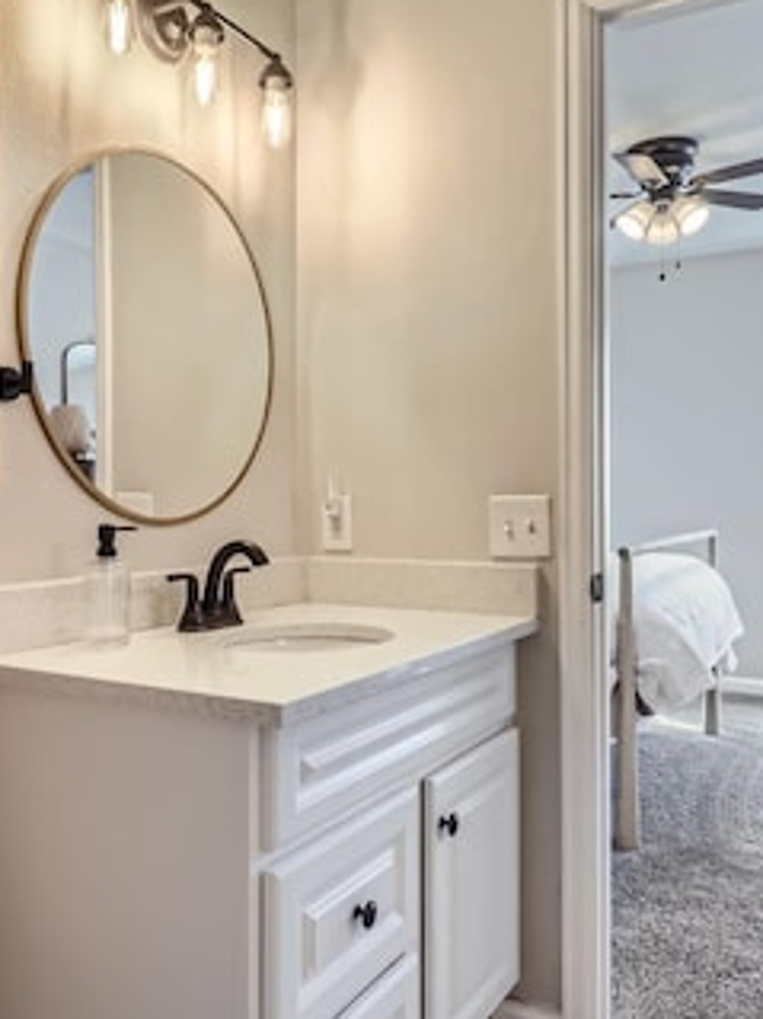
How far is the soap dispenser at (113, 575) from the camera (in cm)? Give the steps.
Edge pixels: (112, 522), (104, 642)
True size: about 20.8 cm
Size in pixels = sqrt((112 - 104)^2 + (642 - 522)^2) = 120 px
Focal length: about 970 px
Distance from the camera = focal length * true size / size in pixels = 970 * 20.8 / 120 = 168.1 cm
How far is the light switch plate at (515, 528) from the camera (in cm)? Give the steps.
Edge pixels: (519, 495), (519, 561)
True size: about 13.6 cm
Size in pixels = 561 - 495 = 66 px
Distance from the camera = focal length * true size / size in pixels = 970 * 13.6 / 66 = 199.9 cm
